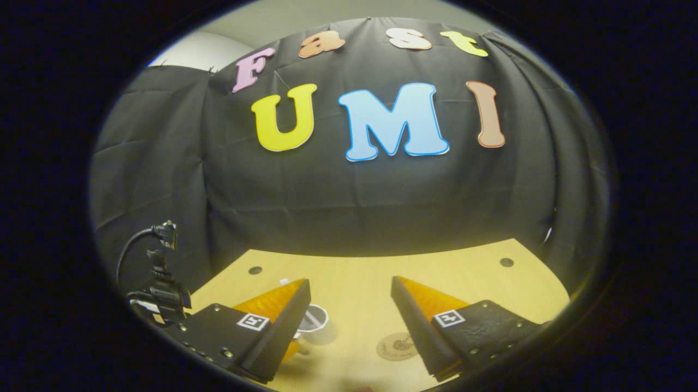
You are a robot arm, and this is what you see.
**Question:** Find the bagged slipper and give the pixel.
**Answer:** bagged slipper not found

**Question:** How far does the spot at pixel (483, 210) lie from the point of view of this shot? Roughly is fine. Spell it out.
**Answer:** five hundred twenty-eight millimetres

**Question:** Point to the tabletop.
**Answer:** (354, 273)

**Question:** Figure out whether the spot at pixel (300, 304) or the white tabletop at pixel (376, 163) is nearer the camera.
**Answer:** no white tabletop in view

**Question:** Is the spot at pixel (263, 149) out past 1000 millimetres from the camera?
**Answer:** no

